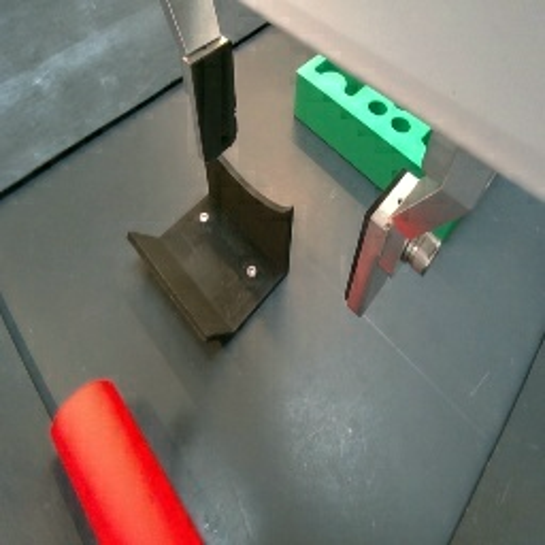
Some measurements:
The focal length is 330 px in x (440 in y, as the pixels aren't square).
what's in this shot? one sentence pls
A two-finger gripper is over a dark grey surface with a black cradle-like holder screwed down, a red cylinder and a green block with holes in it.

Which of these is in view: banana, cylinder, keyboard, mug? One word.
Cylinder

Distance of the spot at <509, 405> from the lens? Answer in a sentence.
In this image, the depth of the spot at <509, 405> is roughly 286 mm.

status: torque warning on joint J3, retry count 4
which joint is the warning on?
The warning is on joint J3.

